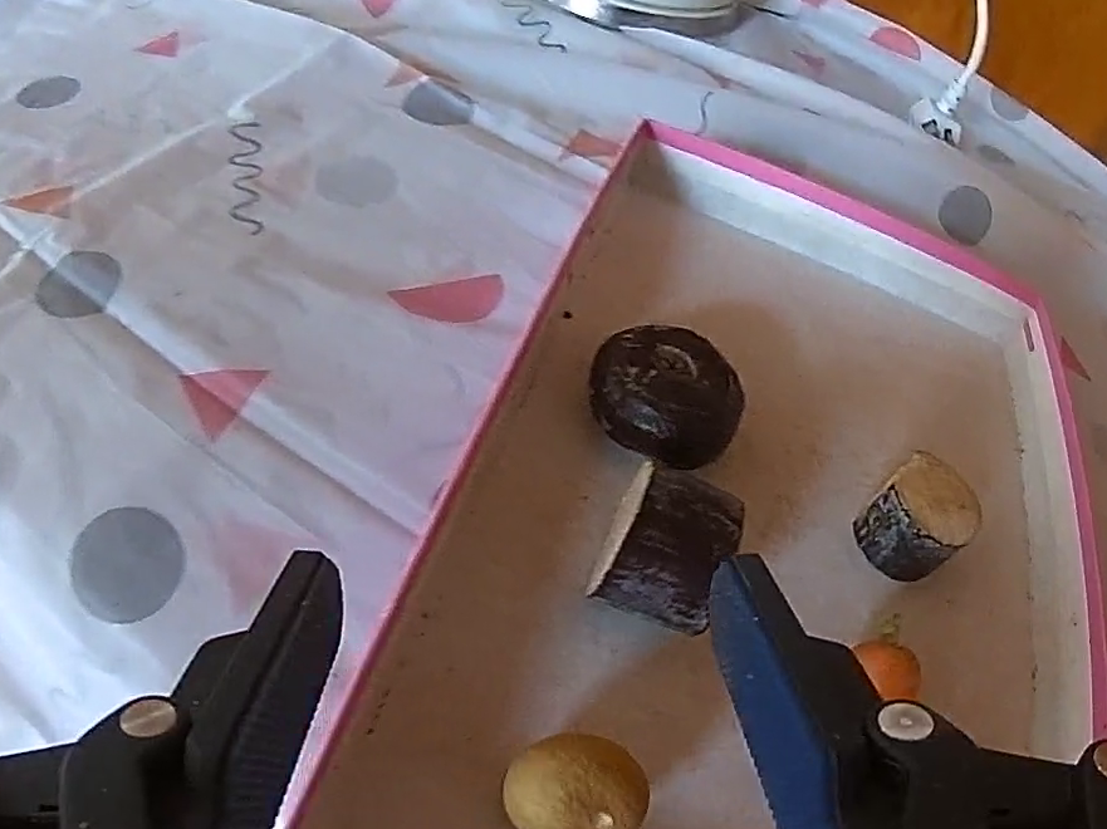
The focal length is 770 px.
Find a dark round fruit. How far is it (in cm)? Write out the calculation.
Pixel: (665, 391)
Endpoints: (594, 357), (737, 428)
Size in pixels = sqrt((737 - 594)^2 + (428 - 357)^2) = 160 px
Actual size ≈ 4.5 cm
Distance from the camera = focal length * actual size / size in pixels = 770 * 4.5 / 160 = 21.7 cm
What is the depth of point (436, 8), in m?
0.39
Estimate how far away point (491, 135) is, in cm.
32.0
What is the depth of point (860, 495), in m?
0.23
